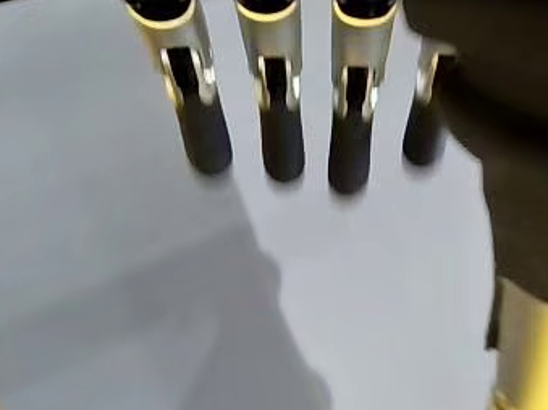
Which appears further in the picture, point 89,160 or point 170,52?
point 89,160

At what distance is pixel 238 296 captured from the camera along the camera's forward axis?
66.1 centimetres

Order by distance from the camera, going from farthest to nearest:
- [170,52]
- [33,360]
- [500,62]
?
[33,360] → [170,52] → [500,62]

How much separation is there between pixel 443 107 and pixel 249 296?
0.598 m

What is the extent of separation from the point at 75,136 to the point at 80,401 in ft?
1.056

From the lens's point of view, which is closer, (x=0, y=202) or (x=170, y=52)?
(x=170, y=52)

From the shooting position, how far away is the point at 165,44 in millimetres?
104

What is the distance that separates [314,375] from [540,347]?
545 millimetres

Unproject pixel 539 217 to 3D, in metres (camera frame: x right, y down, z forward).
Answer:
(0.050, 0.002, 0.085)

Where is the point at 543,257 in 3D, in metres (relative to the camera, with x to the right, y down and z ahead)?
(0.055, 0.010, 0.092)

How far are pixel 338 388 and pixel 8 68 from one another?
0.588 meters

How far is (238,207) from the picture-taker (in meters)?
0.692

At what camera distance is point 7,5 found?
0.683 m

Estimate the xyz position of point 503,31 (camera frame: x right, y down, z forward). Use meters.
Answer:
(0.031, -0.023, 0.063)

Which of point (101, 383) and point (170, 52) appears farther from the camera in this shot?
point (101, 383)

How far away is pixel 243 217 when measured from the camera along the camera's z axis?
0.689 m

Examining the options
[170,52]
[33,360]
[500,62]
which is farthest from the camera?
[33,360]

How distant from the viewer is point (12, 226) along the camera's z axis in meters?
0.615

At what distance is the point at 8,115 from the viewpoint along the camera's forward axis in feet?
2.124

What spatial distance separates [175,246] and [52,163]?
0.174 m

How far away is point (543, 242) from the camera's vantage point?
89mm

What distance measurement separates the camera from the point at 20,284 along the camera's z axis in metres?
0.601

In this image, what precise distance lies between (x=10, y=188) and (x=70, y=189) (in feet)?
0.203
